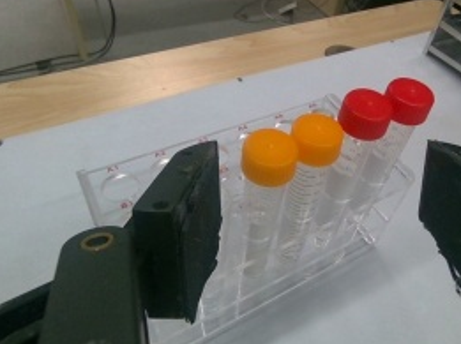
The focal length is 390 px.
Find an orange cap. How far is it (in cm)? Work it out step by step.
Position in the image: (271, 150)
Endpoints: (269, 129), (269, 186)
Span in the image = 186 − 129 = 57 px
Physical span ≈ 2.1 cm
Distance from the camera = focal length × physical span / span in the image = 390 × 2.1 / 57 = 14.4 cm
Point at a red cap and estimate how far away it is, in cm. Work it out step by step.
Position in the image: (364, 117)
Endpoints: (341, 106), (389, 122)
Span in the image = √((389 − 341)² + (122 − 106)²) = 51 px
Physical span ≈ 2.0 cm
Distance from the camera = focal length × physical span / span in the image = 390 × 2.0 / 51 = 15.3 cm
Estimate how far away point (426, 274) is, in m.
0.251
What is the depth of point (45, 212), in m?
0.248
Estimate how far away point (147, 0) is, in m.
1.851
